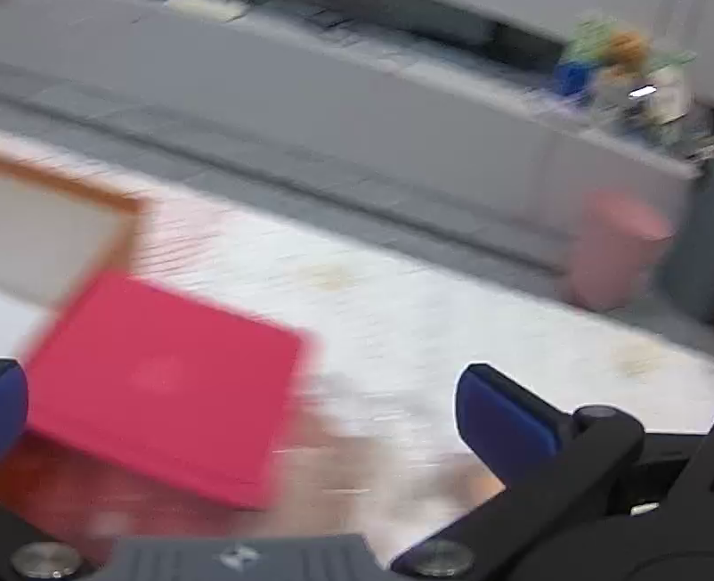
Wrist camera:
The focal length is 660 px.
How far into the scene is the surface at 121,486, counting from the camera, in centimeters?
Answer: About 25.8 centimeters from the camera.
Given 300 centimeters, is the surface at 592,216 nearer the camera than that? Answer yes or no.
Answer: yes
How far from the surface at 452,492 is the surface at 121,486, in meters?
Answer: roughly 0.229 meters
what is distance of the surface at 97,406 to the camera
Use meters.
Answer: The depth is 0.258 meters.
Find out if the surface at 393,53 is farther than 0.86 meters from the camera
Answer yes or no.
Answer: yes
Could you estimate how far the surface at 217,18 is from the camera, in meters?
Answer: I'd say 1.620 meters.
